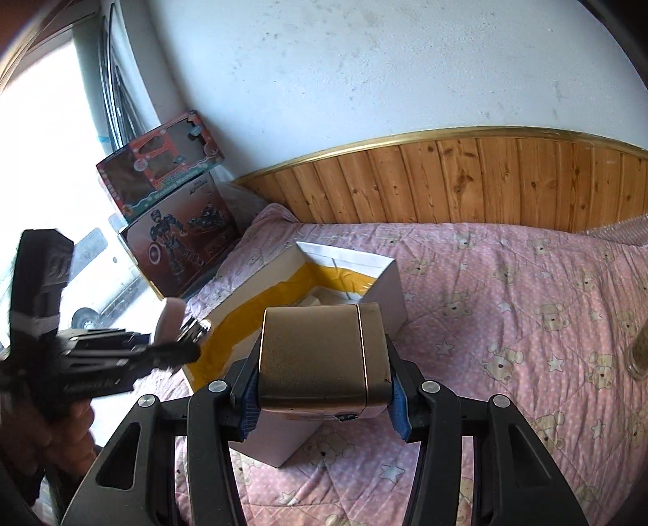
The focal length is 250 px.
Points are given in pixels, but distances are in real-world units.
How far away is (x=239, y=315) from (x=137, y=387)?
418 millimetres

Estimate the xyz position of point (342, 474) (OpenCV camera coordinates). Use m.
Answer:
(0.022, 0.237, 0.224)

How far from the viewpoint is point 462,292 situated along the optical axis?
0.377 metres

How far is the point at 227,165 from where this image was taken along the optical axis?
92.1 centimetres

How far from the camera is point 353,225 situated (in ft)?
2.373

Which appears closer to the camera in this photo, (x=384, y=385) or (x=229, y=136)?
(x=384, y=385)

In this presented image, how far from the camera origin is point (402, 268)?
0.489m

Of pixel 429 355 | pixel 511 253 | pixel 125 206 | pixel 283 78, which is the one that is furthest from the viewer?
pixel 125 206

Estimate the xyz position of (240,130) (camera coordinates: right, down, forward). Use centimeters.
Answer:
(-29.6, -51.4, 74.3)

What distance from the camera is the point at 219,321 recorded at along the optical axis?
0.396 meters

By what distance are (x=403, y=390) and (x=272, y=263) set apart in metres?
0.397

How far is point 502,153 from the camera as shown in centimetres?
36.7

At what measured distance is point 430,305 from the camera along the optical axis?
1.267 ft

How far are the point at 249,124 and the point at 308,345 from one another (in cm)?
84.7

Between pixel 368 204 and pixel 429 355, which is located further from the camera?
pixel 368 204

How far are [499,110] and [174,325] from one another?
1.975 ft

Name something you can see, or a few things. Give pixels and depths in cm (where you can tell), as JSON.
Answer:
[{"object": "glass jar", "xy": [640, 348]}, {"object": "gold rectangular tin", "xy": [319, 355], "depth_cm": 9.4}, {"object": "pink bear-print quilt", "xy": [506, 300], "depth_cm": 32.1}]

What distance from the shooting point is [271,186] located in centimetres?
84.2
